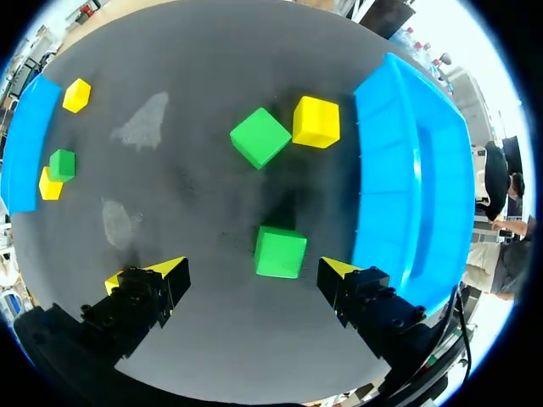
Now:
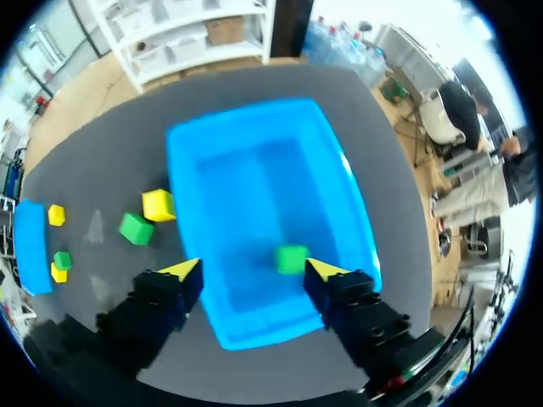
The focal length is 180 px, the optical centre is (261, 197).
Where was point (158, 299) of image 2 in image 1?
on the gripper
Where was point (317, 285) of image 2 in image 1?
on the gripper
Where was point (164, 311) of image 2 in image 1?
on the gripper
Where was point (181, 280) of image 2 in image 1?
on the gripper
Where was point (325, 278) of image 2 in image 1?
on the gripper
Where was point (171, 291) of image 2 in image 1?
on the gripper
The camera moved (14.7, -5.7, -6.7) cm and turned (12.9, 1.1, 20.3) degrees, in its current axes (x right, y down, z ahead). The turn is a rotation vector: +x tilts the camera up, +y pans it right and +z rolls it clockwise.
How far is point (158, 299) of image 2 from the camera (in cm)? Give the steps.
In image 1: it moves with the camera, so can't triangulate
Estimated depth ≈ 6.3 cm
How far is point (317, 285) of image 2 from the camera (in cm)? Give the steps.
In image 1: it moves with the camera, so can't triangulate
Estimated depth ≈ 8.7 cm
